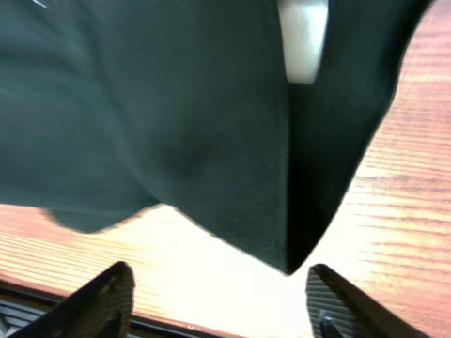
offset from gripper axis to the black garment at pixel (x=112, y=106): Left by 5.6 centimetres / up by 3.5 centimetres.
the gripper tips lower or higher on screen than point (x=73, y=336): Higher.
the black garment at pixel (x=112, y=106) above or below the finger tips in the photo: Above.
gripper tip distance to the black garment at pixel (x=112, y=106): 10.6 centimetres.
